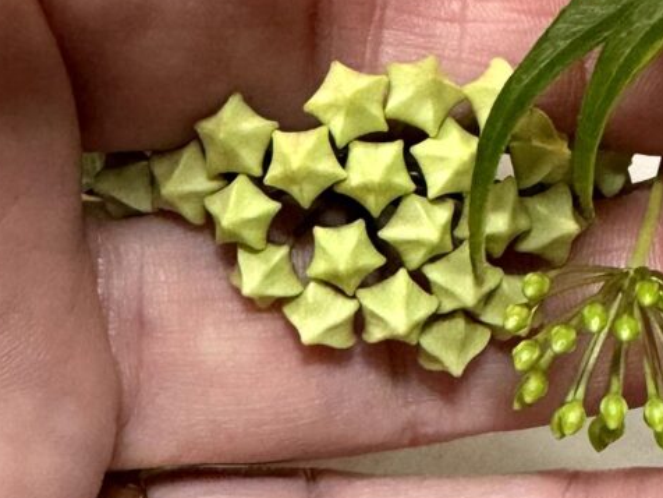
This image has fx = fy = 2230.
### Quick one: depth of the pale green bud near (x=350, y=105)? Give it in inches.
6.8

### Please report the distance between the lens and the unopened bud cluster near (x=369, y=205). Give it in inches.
6.9

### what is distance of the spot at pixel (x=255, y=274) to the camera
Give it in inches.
7.0

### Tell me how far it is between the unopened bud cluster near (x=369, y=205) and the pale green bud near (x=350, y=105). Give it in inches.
0.3

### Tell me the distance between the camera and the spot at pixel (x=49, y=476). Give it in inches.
6.9

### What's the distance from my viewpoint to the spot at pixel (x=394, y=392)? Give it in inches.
7.4

